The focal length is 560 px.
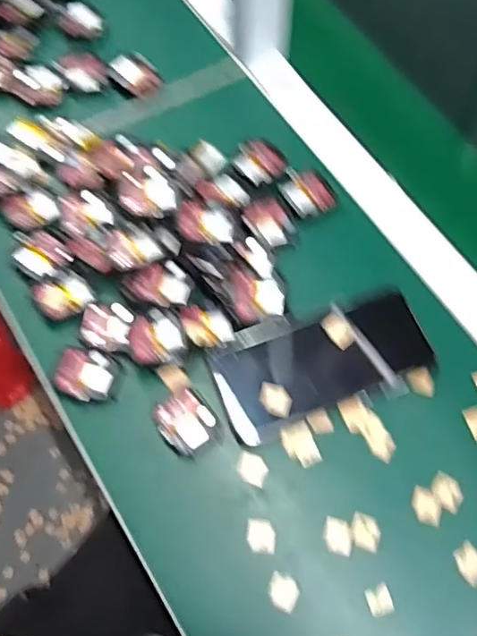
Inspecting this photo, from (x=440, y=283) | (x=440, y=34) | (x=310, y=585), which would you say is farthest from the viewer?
(x=440, y=34)

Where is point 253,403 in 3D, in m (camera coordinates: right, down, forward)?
(0.012, 0.065, 0.414)

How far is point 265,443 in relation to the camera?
15.92 inches

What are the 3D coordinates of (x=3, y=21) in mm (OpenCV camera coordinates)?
(-223, -283, 587)

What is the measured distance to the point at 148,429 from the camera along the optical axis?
412 millimetres

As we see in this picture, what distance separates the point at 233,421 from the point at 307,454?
59 mm

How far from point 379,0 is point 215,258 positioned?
3.859 feet

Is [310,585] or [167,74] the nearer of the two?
[310,585]

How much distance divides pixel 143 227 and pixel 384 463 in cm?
25.7

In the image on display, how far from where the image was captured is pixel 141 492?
1.293 ft

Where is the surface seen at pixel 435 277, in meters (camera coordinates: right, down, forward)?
(0.173, -0.034, 0.482)

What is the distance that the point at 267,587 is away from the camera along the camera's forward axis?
36.0 cm

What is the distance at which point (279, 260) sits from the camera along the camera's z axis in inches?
18.41

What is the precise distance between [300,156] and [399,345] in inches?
8.75

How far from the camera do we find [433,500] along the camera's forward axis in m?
0.380

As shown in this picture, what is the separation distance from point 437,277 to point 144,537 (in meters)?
0.317

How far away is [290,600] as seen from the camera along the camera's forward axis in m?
0.355

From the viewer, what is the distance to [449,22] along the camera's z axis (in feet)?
4.076

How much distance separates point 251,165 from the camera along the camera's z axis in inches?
19.54

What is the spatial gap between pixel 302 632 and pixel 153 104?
473 mm

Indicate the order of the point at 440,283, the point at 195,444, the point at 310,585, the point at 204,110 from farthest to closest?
the point at 204,110
the point at 440,283
the point at 195,444
the point at 310,585

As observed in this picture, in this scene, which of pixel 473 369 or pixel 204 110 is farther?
pixel 204 110
